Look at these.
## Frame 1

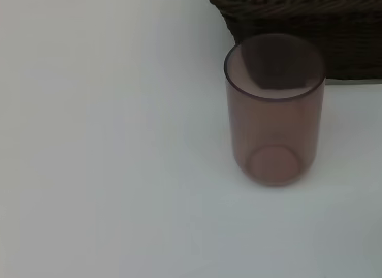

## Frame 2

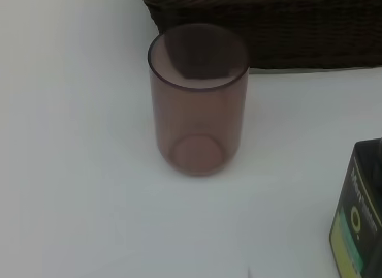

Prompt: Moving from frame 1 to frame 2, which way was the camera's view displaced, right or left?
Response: Right.

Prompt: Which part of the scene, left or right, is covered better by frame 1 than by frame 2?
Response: Left.

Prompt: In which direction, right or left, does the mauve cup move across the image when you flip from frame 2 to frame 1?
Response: Right.

